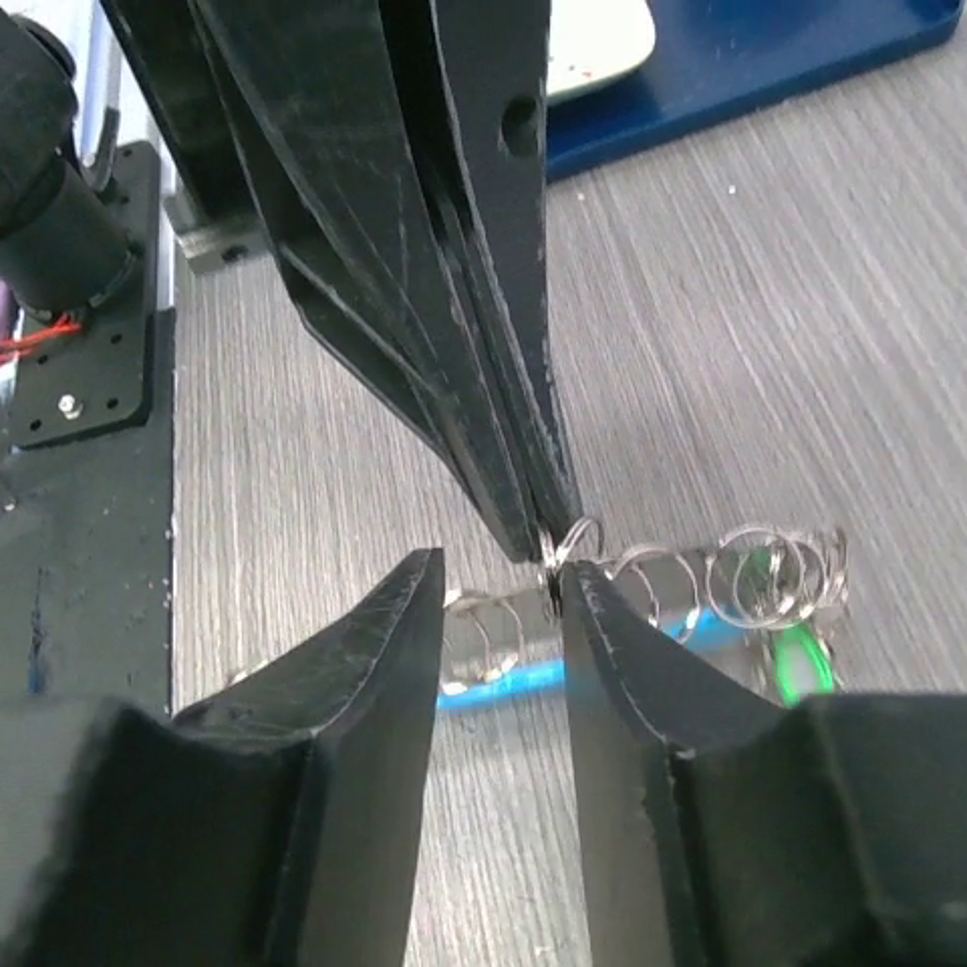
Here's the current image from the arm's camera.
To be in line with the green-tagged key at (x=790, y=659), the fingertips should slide 9.9 cm to the right.
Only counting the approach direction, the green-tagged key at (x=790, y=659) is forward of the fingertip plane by 4.6 cm.
